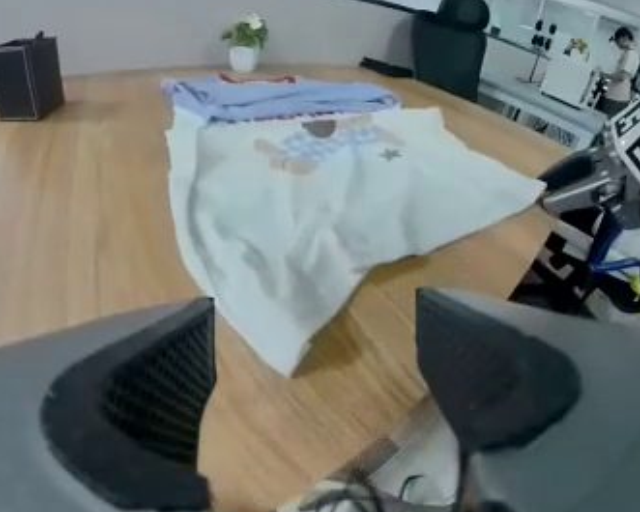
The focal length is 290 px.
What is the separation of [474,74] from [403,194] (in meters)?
1.23

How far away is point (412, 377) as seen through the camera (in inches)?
7.53

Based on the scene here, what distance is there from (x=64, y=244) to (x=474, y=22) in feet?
4.85

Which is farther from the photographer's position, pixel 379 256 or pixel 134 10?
pixel 134 10

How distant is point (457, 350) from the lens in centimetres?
8.0

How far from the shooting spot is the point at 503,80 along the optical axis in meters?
1.43

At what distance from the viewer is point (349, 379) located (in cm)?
18.6

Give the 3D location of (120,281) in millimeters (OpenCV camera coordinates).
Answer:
(-145, 27, 199)

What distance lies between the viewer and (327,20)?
0.71m

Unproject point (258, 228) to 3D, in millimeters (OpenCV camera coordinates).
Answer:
(-53, -22, 250)

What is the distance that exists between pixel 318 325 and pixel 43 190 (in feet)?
0.99

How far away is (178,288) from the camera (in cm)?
20.8

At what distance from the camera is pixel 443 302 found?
0.09 meters

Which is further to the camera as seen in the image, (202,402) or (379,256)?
(379,256)

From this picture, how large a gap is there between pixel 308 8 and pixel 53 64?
0.70 metres

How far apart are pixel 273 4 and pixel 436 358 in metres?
0.88

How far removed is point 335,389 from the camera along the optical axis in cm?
18.0

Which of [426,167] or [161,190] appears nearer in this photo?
[161,190]

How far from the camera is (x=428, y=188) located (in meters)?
0.34

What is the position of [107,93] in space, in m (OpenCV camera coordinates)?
(-0.409, -0.277, 0.414)

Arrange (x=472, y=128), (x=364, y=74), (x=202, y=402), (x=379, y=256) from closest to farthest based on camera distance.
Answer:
(x=202, y=402) → (x=379, y=256) → (x=472, y=128) → (x=364, y=74)

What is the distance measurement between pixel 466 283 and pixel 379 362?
4.47 inches

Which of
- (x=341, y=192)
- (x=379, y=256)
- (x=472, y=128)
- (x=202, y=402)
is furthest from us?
(x=472, y=128)
